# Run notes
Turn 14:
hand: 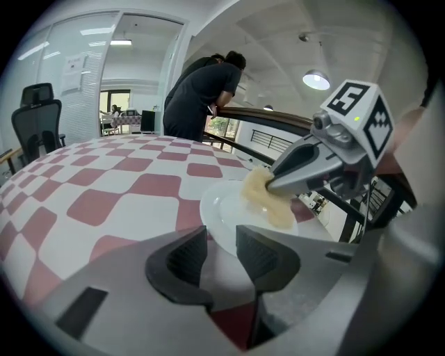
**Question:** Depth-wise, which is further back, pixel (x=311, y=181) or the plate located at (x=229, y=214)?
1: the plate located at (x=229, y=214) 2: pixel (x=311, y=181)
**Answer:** 1: the plate located at (x=229, y=214)

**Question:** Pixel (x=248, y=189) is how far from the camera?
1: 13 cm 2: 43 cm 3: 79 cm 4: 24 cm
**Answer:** 1: 13 cm

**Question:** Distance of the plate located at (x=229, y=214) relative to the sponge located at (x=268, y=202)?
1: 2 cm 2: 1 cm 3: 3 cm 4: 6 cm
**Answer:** 4: 6 cm

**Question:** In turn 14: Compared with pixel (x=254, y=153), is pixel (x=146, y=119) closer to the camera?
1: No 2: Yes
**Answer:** 1: No

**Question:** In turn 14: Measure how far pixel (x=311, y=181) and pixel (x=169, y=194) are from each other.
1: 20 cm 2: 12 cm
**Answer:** 1: 20 cm

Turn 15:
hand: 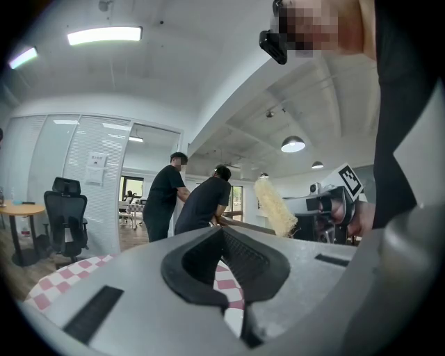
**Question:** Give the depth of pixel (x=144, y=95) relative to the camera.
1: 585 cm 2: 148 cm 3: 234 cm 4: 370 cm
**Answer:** 2: 148 cm

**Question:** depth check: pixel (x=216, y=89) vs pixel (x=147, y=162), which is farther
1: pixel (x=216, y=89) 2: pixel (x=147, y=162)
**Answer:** 2: pixel (x=147, y=162)

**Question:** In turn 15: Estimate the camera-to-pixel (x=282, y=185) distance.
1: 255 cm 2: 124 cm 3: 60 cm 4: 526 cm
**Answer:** 4: 526 cm

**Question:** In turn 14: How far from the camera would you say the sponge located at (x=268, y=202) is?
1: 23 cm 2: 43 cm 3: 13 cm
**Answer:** 3: 13 cm

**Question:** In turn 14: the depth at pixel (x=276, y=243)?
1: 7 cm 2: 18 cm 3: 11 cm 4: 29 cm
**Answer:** 1: 7 cm

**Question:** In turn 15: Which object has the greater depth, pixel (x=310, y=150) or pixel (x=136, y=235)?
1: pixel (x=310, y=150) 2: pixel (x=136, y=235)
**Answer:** 1: pixel (x=310, y=150)

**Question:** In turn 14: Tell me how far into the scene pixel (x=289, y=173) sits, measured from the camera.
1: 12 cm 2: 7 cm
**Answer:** 1: 12 cm

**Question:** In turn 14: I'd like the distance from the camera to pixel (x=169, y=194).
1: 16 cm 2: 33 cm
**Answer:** 1: 16 cm

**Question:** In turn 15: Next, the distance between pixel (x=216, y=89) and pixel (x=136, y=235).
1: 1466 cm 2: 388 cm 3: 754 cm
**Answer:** 2: 388 cm

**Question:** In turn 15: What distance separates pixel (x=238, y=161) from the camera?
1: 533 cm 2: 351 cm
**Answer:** 1: 533 cm

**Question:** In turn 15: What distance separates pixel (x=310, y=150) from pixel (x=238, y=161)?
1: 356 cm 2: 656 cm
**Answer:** 1: 356 cm

